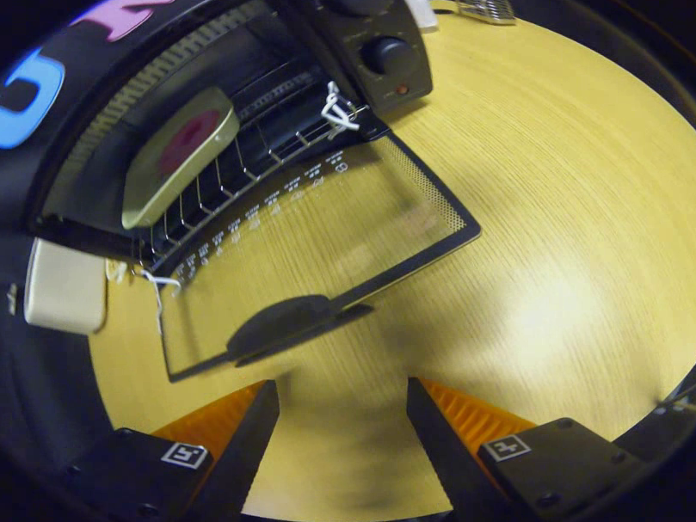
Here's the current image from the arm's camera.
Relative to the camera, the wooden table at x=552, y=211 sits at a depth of 15.4cm.
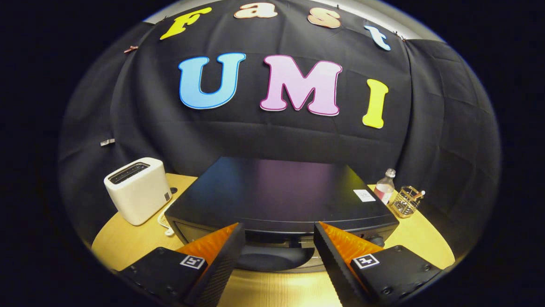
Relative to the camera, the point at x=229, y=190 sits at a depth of 22.2cm.
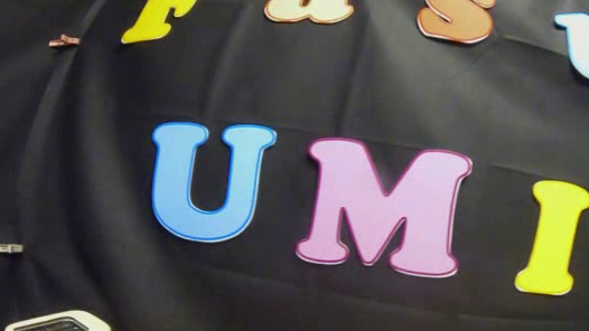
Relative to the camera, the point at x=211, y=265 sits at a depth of 84.4cm.
